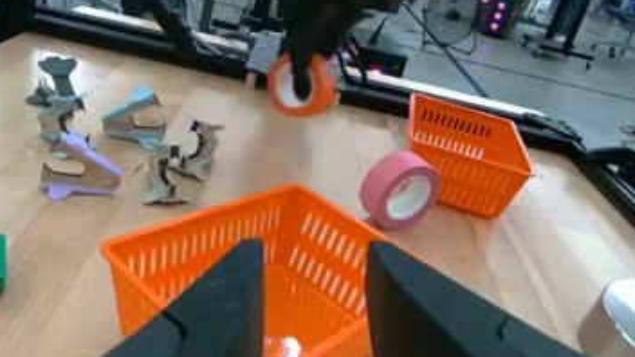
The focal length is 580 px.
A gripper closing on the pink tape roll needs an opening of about 0.06 m.
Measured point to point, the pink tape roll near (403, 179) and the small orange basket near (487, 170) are 0.11 m apart.
